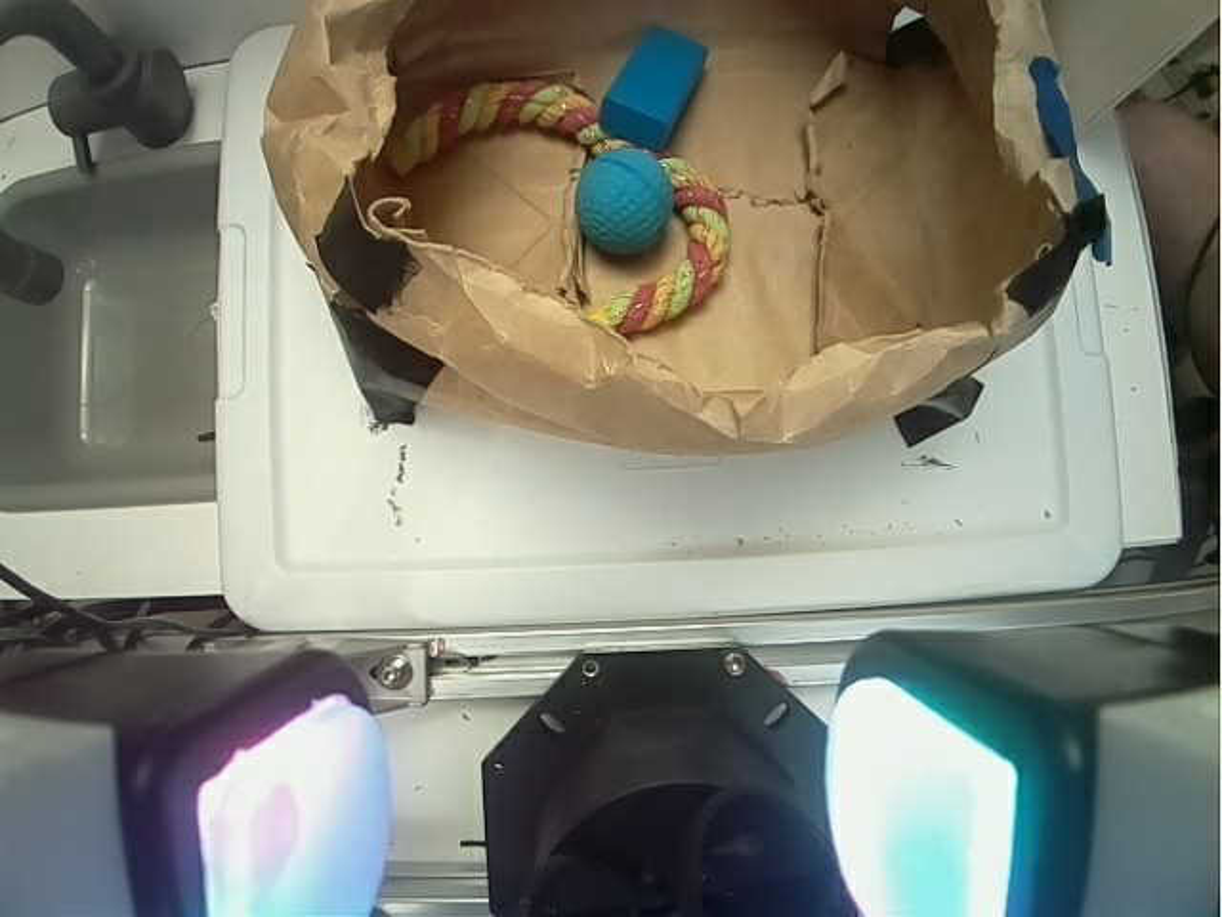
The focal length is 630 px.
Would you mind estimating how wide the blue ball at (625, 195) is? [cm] About 3.8 centimetres across.
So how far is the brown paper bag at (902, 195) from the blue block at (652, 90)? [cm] Around 12.3 centimetres, point to point.
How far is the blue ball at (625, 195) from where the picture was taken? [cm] 24.1 centimetres, roughly.
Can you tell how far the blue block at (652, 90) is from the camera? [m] Approximately 0.258 metres.
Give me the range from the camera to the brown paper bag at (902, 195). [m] That's 0.279 metres.
